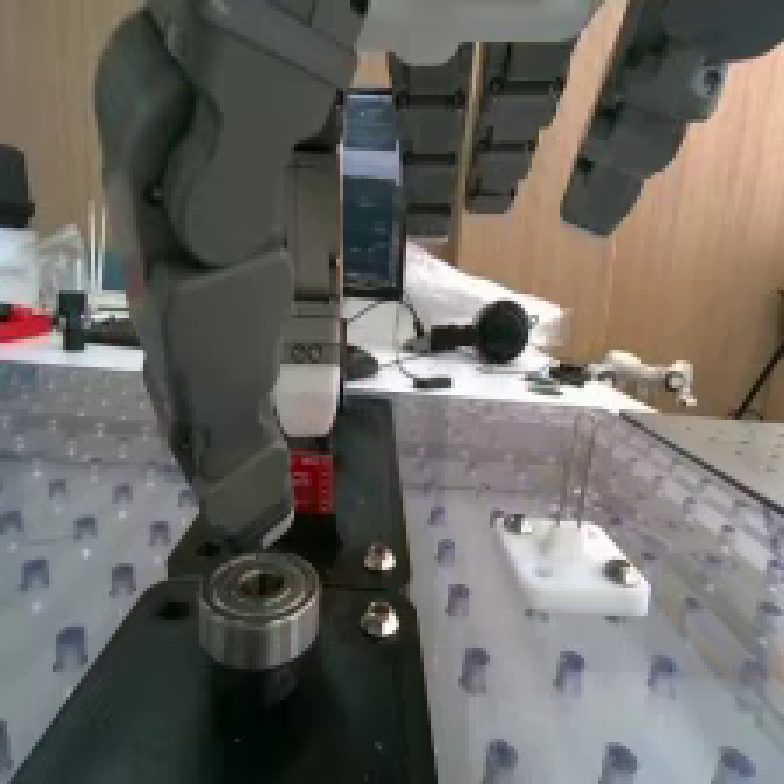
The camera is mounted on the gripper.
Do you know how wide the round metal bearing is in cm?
approx. 2.1 centimeters
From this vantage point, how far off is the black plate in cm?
approx. 9.5 centimeters
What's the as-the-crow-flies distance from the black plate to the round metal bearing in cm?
approx. 2.1 centimeters
